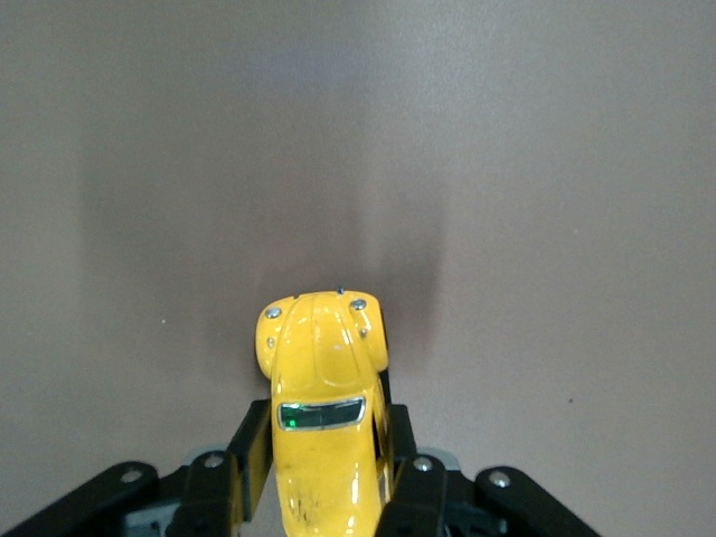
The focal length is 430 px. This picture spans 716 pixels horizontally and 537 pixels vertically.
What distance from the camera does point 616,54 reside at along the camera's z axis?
0.553 feet

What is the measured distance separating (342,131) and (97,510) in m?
0.140

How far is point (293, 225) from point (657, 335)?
0.511 ft

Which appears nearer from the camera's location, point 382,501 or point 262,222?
point 382,501

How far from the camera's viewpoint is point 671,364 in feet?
0.587

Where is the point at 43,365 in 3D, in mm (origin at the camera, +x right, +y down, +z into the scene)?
(-128, 38, 172)

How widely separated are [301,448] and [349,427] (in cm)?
1.6

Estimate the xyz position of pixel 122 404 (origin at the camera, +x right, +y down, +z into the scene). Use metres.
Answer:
(-0.097, 0.054, 0.174)

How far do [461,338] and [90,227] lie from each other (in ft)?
0.505

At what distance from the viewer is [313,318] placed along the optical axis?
146 millimetres

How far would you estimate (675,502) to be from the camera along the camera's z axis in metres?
0.184

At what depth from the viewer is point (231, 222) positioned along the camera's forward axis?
0.170 m

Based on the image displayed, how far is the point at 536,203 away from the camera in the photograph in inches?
6.78

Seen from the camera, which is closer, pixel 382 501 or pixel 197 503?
pixel 197 503

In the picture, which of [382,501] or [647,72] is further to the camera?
[647,72]

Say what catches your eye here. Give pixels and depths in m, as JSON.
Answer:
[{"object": "car", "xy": [322, 415], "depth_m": 0.135}]

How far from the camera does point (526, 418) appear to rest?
17.9 centimetres

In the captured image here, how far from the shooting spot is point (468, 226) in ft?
0.565
